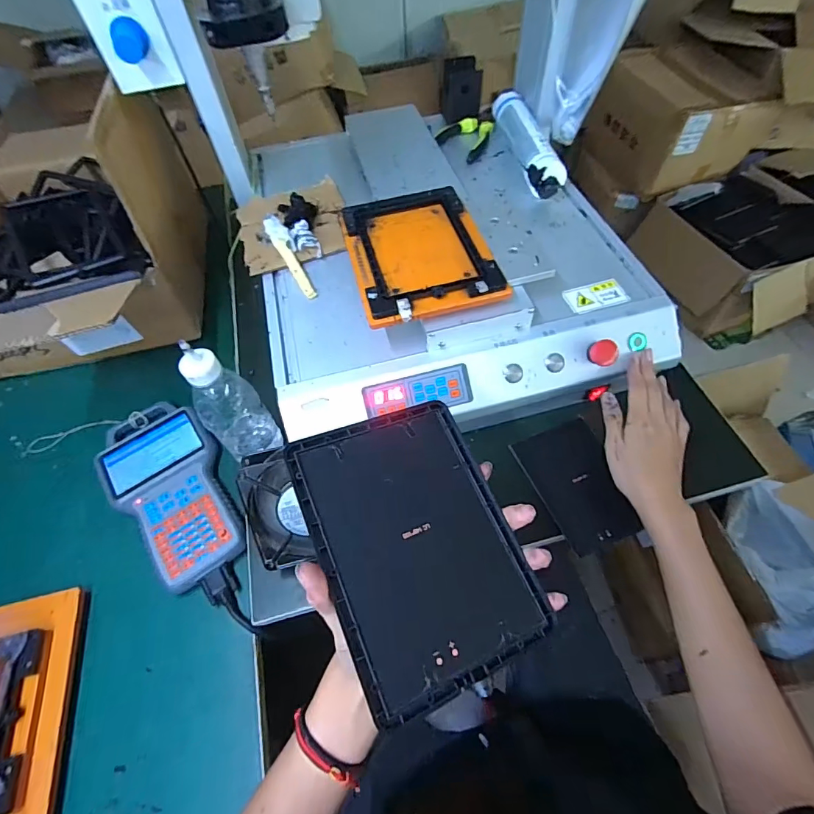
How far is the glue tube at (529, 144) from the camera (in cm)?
64.8
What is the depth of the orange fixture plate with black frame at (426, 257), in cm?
49.3
